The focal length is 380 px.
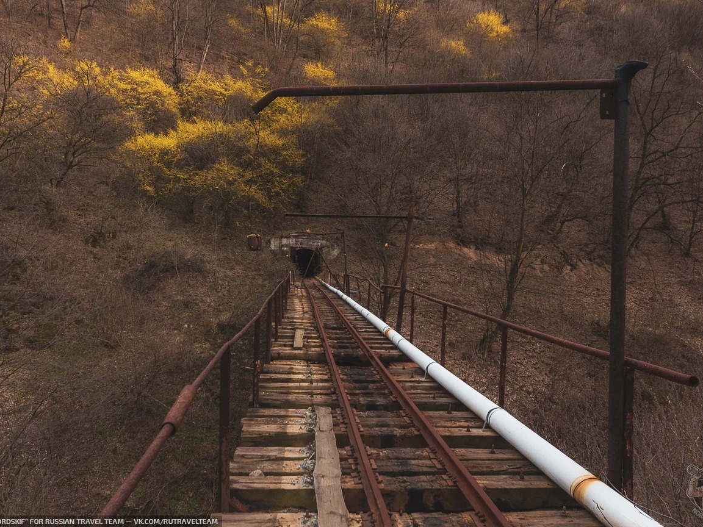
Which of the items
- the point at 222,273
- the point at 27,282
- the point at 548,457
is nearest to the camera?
the point at 548,457

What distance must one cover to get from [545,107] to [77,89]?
90.6ft

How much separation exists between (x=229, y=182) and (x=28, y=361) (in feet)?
58.1

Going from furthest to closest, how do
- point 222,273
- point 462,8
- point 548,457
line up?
1. point 462,8
2. point 222,273
3. point 548,457

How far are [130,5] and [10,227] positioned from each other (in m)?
40.8

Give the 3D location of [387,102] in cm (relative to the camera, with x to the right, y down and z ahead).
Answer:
(283, -1260, 3004)

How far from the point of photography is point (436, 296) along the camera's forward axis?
22978 millimetres

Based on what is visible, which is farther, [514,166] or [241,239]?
[241,239]

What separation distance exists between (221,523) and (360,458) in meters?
1.31

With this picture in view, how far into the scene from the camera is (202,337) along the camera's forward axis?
61.7ft

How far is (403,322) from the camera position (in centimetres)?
2014

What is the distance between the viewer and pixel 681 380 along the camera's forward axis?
8.59 feet

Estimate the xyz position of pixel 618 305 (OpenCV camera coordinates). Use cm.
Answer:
(226, 36, 328)

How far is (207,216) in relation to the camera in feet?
94.8

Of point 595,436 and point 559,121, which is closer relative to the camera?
point 595,436

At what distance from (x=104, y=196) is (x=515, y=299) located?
1050 inches

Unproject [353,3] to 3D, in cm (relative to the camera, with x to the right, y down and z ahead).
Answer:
(28, -3906, 5743)

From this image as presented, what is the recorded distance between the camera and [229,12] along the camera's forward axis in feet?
168

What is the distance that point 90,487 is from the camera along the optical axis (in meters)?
10.7

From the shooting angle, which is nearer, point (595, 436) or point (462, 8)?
point (595, 436)

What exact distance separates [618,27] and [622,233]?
4589 cm

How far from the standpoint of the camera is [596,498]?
2750 mm

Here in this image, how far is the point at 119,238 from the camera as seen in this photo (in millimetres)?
22911
